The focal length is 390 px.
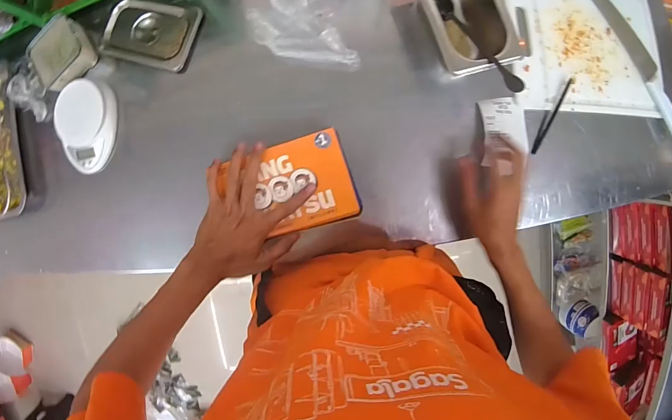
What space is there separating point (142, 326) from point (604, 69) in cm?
77.8

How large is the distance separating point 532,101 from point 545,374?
1.259 feet

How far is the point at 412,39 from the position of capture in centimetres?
58.7

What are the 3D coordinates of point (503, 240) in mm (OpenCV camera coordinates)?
(212, 42, 460)

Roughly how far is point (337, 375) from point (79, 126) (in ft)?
1.777

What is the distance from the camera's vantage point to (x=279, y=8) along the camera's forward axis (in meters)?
0.468

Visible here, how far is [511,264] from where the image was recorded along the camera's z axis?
17.99 inches

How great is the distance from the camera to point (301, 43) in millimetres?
490

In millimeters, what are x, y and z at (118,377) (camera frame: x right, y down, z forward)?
(-207, 172, 316)

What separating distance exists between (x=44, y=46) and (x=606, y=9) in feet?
3.192

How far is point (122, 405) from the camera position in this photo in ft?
0.965

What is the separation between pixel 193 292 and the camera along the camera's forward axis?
44.4 cm

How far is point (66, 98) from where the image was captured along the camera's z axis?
49.5 cm

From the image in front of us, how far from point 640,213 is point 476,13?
2.323 feet

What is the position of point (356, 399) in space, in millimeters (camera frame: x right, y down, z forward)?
(16, 132, 248)

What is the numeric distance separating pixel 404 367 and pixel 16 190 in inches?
27.34

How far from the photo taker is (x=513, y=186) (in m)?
0.461

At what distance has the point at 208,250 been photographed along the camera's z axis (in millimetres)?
461
